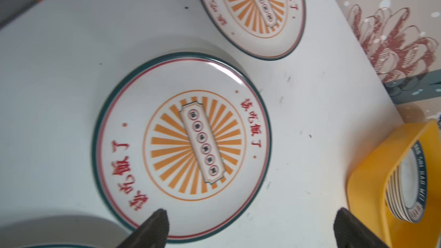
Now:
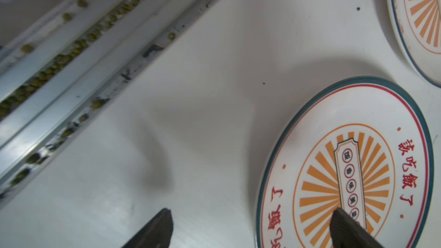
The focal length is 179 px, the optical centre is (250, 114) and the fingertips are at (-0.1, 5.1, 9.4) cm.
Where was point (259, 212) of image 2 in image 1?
[95, 159]
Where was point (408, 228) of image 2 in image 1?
[260, 164]
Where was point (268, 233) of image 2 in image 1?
[114, 178]
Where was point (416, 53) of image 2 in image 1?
[242, 38]
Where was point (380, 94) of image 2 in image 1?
[213, 66]
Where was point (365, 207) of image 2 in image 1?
[220, 153]
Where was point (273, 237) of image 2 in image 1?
[121, 182]
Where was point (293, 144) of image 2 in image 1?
[131, 106]
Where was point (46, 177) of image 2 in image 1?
out of view
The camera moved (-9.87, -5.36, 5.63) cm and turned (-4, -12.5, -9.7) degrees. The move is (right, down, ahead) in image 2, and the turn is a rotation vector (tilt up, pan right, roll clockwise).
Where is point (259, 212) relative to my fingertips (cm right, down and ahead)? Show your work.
In image 1: (95, 159)
Lens distortion: small
Without the rotation = (95, 159) rotated by (4, 12.5, 9.7) degrees = (151, 121)
Disparity in x = 151 - 259 = -108 px
Pixels from centre = 151 - 250 = -99 px
Depth = (focal length * move right - pixels from centre * move ahead) / disparity = (179 * (-9.87) - (-99) * 5.63) / (-108) = (-1766.73 - (-557.37)) / (-108) = -1209.36 / (-108) = 11.2 cm
Right of the camera: about 0.6 cm
Down from the camera: about 5.7 cm
Offset = (right, down, depth) - fingertips = (0.6, 5.7, 11.2) - (-0.1, 5.1, 9.4) = (0.7, 0.6, 1.8) cm
Would closing now pinch that exact spot? maybe
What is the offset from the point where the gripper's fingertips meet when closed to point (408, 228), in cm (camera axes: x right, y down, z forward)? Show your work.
In image 1: (260, 164)
Lens distortion: small
Without the rotation = (260, 164) rotated by (4, 12.5, 9.7) degrees = (292, 156)
Disparity in x = 292 - 408 = -116 px
Pixels from centre = 292 - 250 = 42 px
Depth = (focal length * move right - pixels from centre * move ahead) / disparity = (179 * (-9.87) - 42 * 5.63) / (-116) = (-1766.73 - 236.46) / (-116) = -2003.19 / (-116) = 17.3 cm
Right of the camera: about 15.3 cm
Down from the camera: about 10.3 cm
Offset = (right, down, depth) - fingertips = (15.3, 10.3, 17.3) - (-0.1, 5.1, 9.4) = (15.4, 5.2, 7.9) cm
Would closing now pinch that exact spot? no
